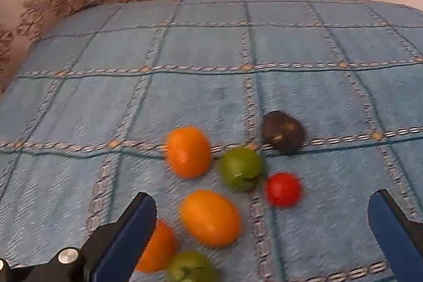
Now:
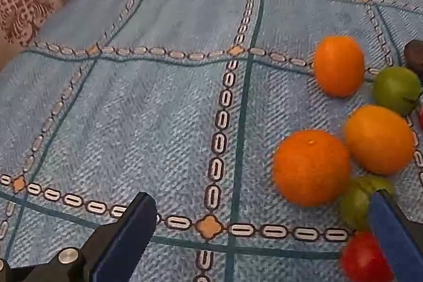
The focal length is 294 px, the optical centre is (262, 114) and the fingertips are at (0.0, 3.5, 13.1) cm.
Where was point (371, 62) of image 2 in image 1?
[231, 139]
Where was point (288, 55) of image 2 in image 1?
[155, 143]
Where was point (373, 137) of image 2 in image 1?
[199, 219]
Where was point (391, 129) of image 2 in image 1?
[210, 212]
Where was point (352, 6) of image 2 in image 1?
[232, 78]
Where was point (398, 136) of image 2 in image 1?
[218, 217]
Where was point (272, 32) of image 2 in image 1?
[148, 120]
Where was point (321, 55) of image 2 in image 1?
[170, 147]
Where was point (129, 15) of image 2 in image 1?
[45, 109]
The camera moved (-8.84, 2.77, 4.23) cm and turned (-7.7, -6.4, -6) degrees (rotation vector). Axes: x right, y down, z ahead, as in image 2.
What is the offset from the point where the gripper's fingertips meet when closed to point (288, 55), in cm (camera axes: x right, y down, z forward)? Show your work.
Same point in image 1: (155, 143)
Lens distortion: too large to triangulate
Depth ≈ 22.2 cm
Right of the camera = (x − centre x) × depth ÷ focal length = (288 − 262) × 22.2 ÷ 294 = 2.0 cm
Down from the camera = (y − centre y) × depth ÷ focal length = (55 − 114) × 22.2 ÷ 294 = -4.5 cm
Offset = (right, down, depth) − fingertips = (2.0, -4.5, 22.2) − (0.0, 3.5, 13.1) = (2.0, -8.0, 9.1) cm
Is that point where the fingertips would close? no
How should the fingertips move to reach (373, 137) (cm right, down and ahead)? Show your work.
Same point in image 1: (199, 219)
Lens distortion: too large to triangulate
Depth ≈ 14.9 cm
Right of the camera ≈ 6.0 cm
Down from the camera ≈ 1.3 cm
Offset = (right, down, depth) − fingertips = (6.0, 1.3, 14.9) − (0.0, 3.5, 13.1) = (6.0, -2.2, 1.8) cm
Is that point where the fingertips would close? no
